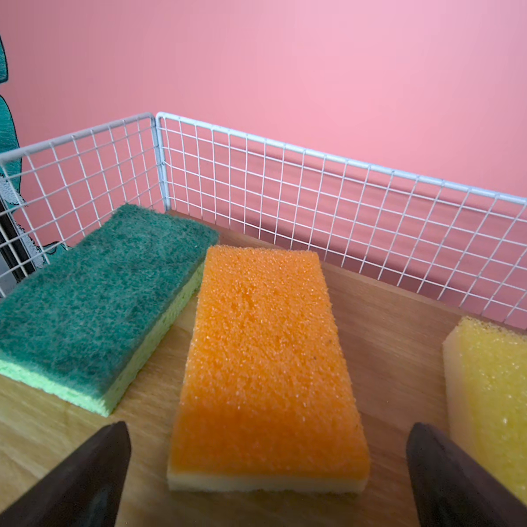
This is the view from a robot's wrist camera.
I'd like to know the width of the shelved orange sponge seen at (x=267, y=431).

0.064 m or so.

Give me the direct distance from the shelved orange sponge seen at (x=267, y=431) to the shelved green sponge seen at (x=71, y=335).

Around 0.089 m.

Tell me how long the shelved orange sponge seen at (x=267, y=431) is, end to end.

0.109 m or so.

